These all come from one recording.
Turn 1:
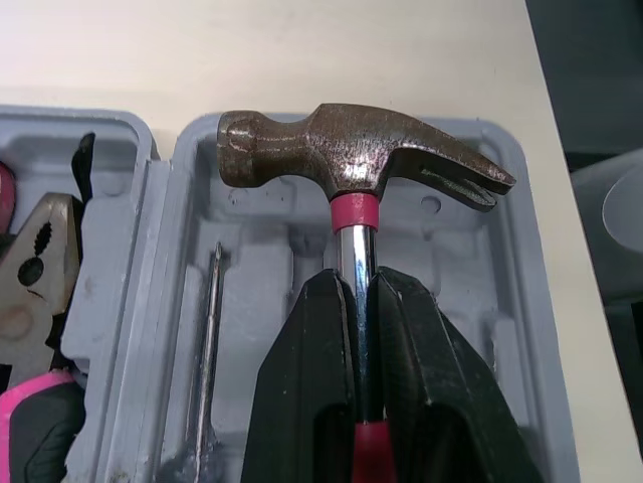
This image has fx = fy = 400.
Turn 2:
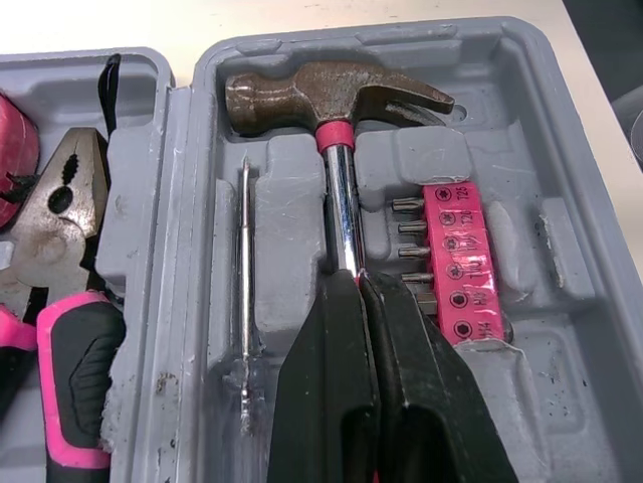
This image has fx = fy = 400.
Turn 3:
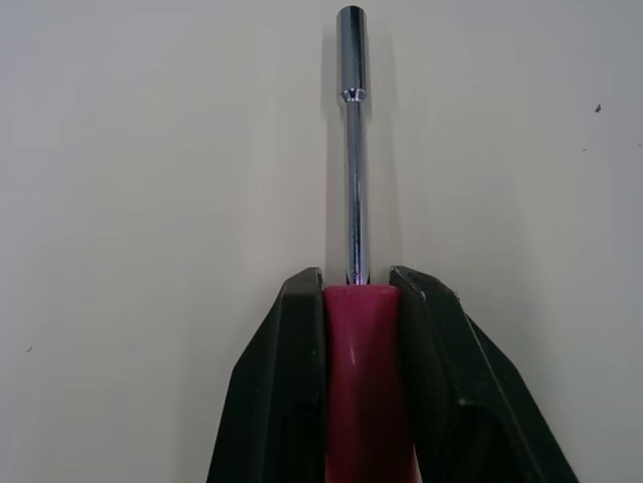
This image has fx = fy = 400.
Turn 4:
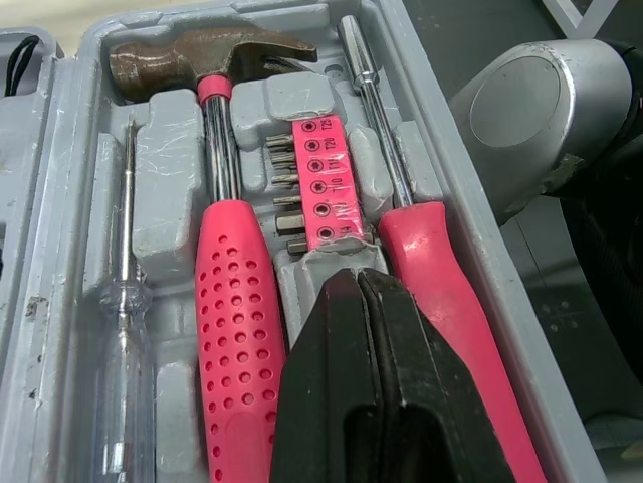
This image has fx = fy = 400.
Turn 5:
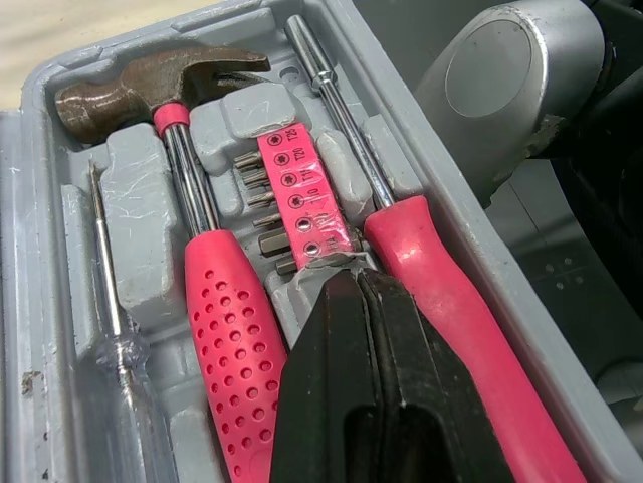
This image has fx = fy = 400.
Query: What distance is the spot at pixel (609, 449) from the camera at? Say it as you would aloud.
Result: eight centimetres
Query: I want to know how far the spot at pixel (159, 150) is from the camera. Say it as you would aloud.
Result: twelve centimetres
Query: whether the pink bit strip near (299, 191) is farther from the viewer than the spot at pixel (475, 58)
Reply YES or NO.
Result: NO
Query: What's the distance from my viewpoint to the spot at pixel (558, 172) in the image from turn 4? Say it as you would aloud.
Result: twenty-four centimetres
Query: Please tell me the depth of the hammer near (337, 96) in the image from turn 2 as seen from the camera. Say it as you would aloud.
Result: thirteen centimetres
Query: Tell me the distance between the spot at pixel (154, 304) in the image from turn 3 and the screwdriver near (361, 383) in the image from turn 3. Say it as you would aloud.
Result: six centimetres
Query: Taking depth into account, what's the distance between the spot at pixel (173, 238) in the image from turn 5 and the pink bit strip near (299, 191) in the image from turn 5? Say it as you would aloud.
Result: four centimetres
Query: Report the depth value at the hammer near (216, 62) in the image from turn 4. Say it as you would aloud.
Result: thirteen centimetres
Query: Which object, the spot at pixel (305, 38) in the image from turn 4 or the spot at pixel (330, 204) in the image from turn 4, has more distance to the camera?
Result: the spot at pixel (305, 38) in the image from turn 4
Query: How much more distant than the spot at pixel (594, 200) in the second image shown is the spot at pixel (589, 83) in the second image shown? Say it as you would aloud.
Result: four centimetres
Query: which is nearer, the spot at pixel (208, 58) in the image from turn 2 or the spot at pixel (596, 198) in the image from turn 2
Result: the spot at pixel (596, 198) in the image from turn 2
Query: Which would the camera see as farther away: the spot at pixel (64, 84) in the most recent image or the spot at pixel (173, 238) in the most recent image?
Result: the spot at pixel (64, 84) in the most recent image
